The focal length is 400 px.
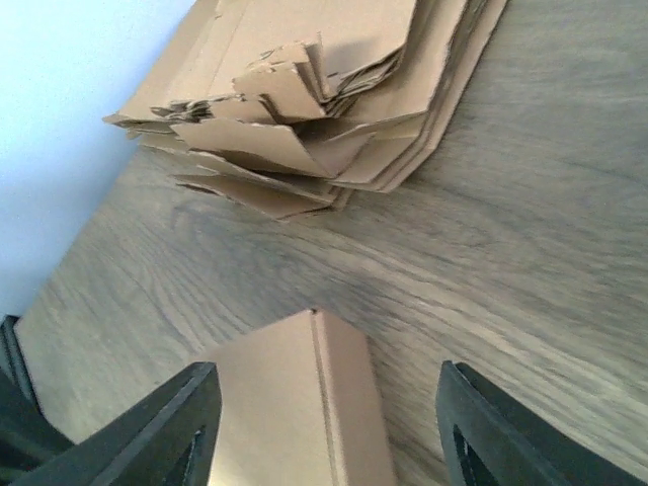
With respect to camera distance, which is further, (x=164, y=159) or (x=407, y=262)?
(x=164, y=159)

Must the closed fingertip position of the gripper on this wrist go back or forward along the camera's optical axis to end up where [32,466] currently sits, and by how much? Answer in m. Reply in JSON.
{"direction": "forward", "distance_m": 0.070}

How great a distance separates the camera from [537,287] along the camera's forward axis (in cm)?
22.9

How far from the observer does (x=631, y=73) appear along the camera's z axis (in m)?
0.252

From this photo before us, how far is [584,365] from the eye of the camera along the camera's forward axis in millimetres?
202

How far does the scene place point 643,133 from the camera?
0.764ft

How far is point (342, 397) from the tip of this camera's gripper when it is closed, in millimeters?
126

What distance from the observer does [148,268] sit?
0.463 m

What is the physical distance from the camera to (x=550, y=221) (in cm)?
24.1

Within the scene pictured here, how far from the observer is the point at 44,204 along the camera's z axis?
2.039 ft

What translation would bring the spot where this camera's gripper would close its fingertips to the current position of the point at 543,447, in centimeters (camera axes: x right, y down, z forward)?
(3.0, -0.5, -3.9)

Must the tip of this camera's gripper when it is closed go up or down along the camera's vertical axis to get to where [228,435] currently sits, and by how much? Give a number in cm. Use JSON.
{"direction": "down", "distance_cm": 7.8}

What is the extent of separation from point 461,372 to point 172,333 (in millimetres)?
360

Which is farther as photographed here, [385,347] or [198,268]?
[198,268]

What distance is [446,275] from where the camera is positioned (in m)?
0.262

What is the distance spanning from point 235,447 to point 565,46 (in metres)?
0.351

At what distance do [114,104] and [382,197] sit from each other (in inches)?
21.47

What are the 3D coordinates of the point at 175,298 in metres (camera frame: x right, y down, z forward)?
(-0.153, 0.058, 0.411)

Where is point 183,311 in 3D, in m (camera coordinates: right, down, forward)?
(-0.138, 0.069, 0.395)

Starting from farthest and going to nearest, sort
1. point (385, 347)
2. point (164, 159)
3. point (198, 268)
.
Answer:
point (164, 159) → point (198, 268) → point (385, 347)

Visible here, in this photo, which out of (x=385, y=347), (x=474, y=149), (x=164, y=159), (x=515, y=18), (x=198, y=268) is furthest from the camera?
(x=164, y=159)

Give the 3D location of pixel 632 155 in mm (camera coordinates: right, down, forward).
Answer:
(184, -52, 231)

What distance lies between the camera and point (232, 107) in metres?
0.380

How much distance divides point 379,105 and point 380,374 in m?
0.226

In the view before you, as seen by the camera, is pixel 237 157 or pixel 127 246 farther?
pixel 127 246

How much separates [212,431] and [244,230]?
1.035ft

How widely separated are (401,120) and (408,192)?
57 mm
